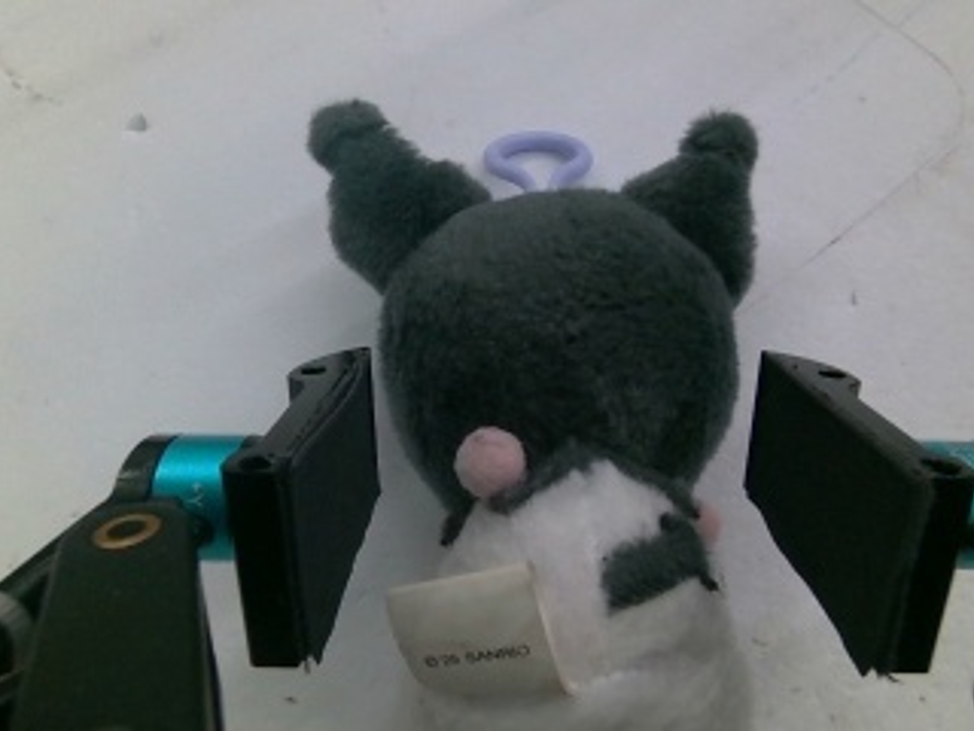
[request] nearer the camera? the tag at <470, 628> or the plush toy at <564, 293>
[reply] tag
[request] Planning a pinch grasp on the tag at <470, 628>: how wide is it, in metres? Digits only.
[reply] 0.017
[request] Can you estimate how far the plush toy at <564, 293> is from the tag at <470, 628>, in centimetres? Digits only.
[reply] 5.0
